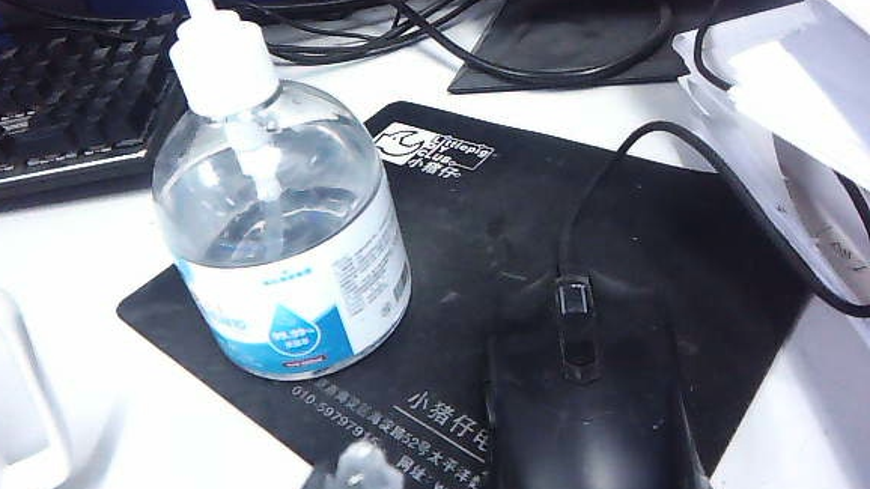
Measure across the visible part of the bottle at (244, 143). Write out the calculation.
Real span ≈ 7.0 cm
Edge pixels: (154, 189), (334, 99)
Span in pixels = √((334 − 154)² + (189 − 99)²) = 201 px
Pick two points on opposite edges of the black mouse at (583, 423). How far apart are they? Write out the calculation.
Real span ≈ 5.3 cm
Edge pixels: (491, 423), (687, 423)
Span in pixels = 687 − 491 = 196 px
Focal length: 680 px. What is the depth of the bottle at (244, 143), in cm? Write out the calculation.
Distance = focal length × real span ÷ span in pixels = 680 × 7.0 ÷ 201 = 23.7 cm
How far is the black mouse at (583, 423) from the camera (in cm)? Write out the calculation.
Distance = focal length × real span ÷ span in pixels = 680 × 5.3 ÷ 196 = 18.4 cm
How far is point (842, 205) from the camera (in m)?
0.275
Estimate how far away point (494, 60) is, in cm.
43.0
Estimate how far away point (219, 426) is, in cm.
25.9
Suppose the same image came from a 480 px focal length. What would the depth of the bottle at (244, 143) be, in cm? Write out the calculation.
Distance = focal length × real span ÷ span in pixels = 480 × 7.0 ÷ 201 = 16.7 cm
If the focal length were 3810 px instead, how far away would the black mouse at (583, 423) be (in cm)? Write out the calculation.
Distance = focal length × real span ÷ span in pixels = 3810 × 5.3 ÷ 196 = 103.0 cm
